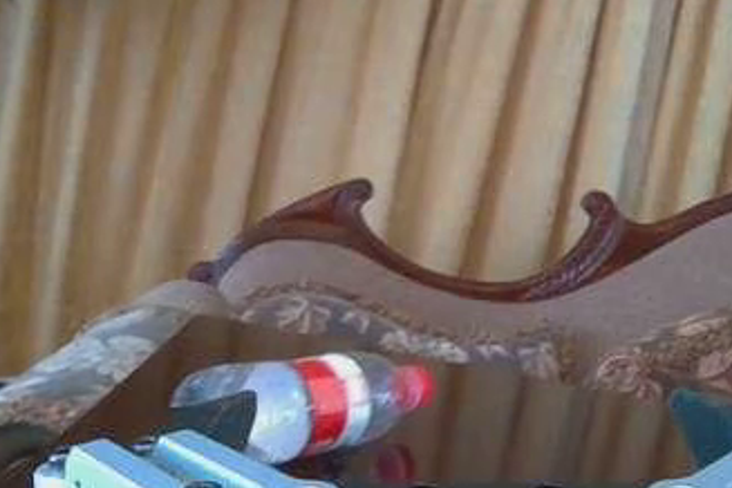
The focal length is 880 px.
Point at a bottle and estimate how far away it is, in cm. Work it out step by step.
Pixel: (336, 399)
Edge pixels: (298, 359), (307, 453)
Span in the image = sqrt((307 - 298)^2 + (453 - 359)^2) = 94 px
Physical span: about 5.7 cm
Depth = focal length * physical span / span in the image = 880 * 5.7 / 94 = 53.4 cm
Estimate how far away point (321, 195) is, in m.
2.005
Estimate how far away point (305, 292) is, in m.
1.800
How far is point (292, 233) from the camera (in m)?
2.011
